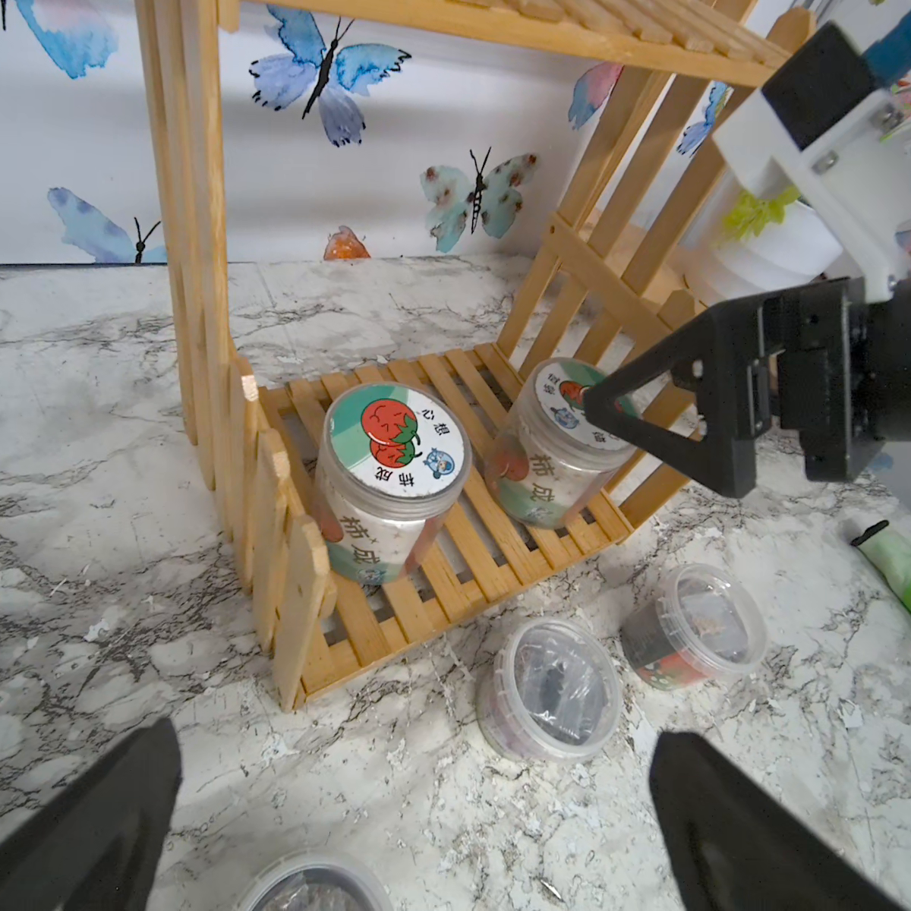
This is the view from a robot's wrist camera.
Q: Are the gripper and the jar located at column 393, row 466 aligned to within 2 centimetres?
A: nope
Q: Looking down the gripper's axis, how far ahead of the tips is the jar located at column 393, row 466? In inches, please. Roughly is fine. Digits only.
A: 7
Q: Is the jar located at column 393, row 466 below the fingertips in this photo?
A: nope
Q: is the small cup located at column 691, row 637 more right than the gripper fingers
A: yep
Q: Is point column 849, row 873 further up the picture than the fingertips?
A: nope
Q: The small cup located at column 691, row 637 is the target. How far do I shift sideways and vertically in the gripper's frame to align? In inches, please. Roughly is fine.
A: right 7 / down 5
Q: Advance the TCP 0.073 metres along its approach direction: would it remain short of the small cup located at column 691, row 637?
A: yep
